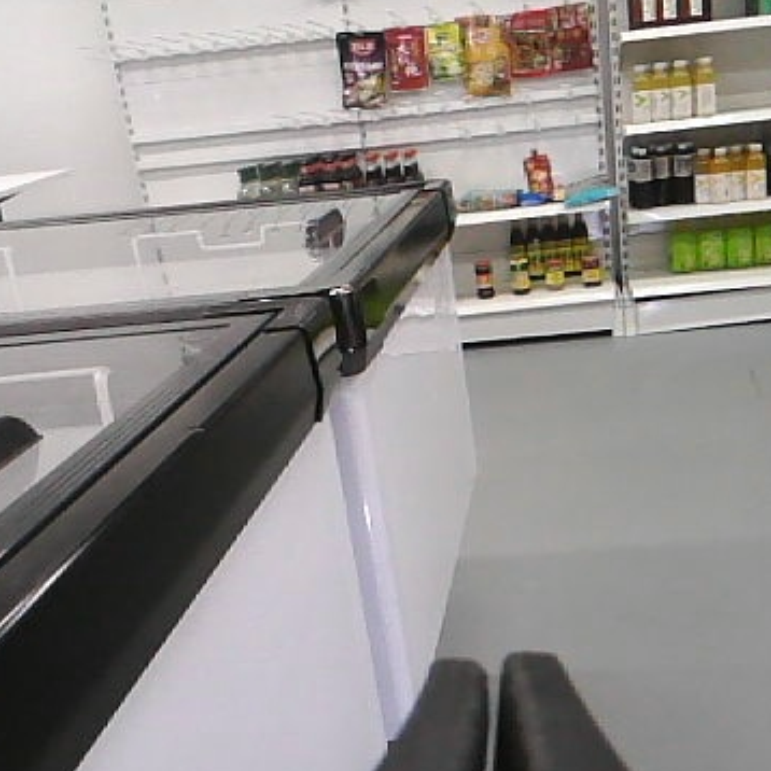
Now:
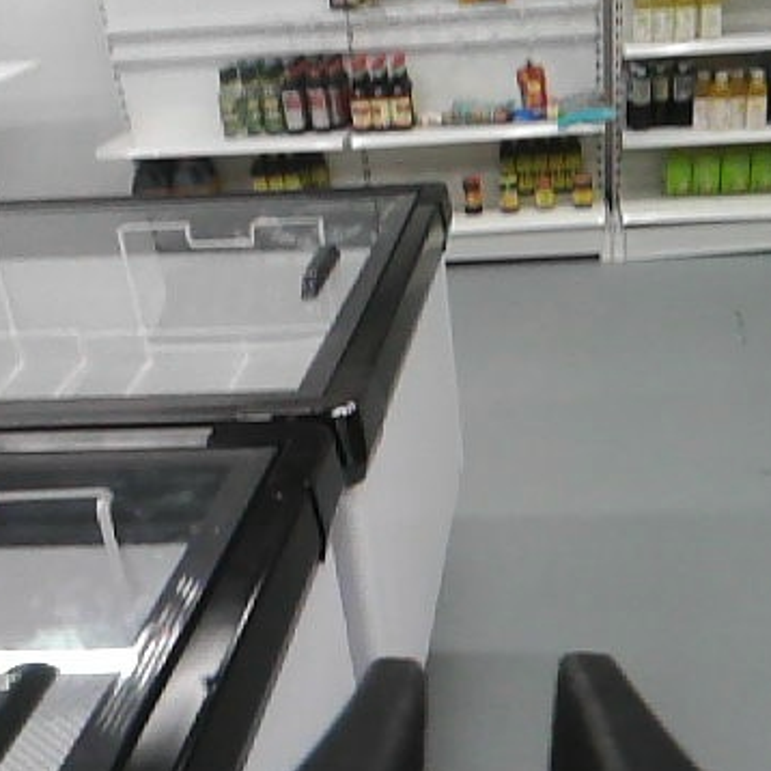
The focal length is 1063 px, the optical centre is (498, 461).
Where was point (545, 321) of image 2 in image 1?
[559, 387]
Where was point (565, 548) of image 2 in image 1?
[585, 573]
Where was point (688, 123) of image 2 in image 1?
[690, 200]
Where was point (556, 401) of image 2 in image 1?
[572, 451]
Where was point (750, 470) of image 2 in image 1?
out of view
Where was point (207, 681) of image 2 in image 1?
[193, 428]
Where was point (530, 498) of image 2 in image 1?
[548, 533]
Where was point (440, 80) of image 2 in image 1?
[450, 171]
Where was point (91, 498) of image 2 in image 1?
[88, 374]
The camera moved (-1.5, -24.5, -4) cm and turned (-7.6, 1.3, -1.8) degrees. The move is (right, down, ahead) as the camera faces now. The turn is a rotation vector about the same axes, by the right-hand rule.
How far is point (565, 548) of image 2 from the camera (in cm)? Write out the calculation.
Same point in image 1: (585, 573)
Lens distortion: small
With the camera's turn undone = (585, 573) rotated by (7.6, -1.3, 1.8) degrees = (559, 434)
Parallax in y = 434 - 548 = -114 px
Pixels from centre = 434 - 461 = -27 px
Depth = (focal length · move down - pixels from centre · move ahead) / parallax = (1063 · (-24.5) - (-27) · (-4)) / (-114) = (-26043.5 - 108) / (-114) = -26151.5 / (-114) = 229.4 cm
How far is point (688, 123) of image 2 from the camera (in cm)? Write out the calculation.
Same point in image 1: (690, 200)
Lens distortion: small
With the camera's turn undone = (690, 200) rotated by (7.6, -1.3, 1.8) degrees = (683, 52)
Parallax in y = 52 - 123 = -71 px
Pixels from centre = 52 - 461 = -409 px
Depth = (focal length · move down - pixels from centre · move ahead) / parallax = (1063 · (-24.5) - (-409) · (-4)) / (-71) = (-26043.5 - 1636) / (-71) = -27679.5 / (-71) = 389.9 cm
